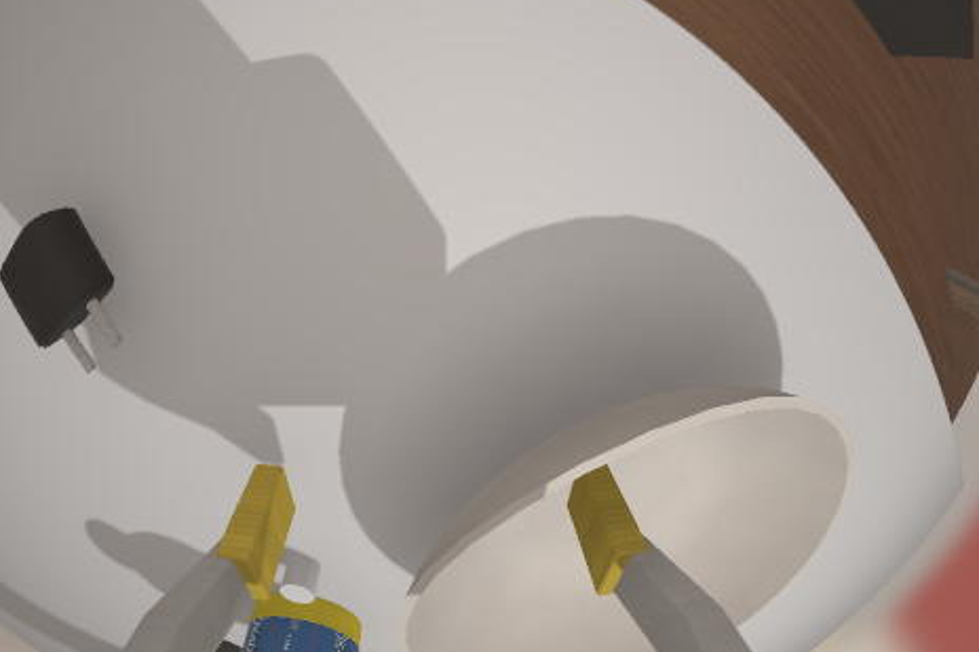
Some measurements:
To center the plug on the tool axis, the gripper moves 0.103 metres left and 0.074 metres up.
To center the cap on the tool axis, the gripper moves 0.055 metres left and 0.057 metres down.
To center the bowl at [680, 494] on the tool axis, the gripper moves 0.103 metres right and 0.025 metres down.
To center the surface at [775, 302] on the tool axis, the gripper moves 0.123 metres right and 0.058 metres up.
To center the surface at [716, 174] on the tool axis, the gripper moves 0.085 metres right and 0.097 metres up.
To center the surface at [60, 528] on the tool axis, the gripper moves 0.229 metres left and 0.074 metres down.
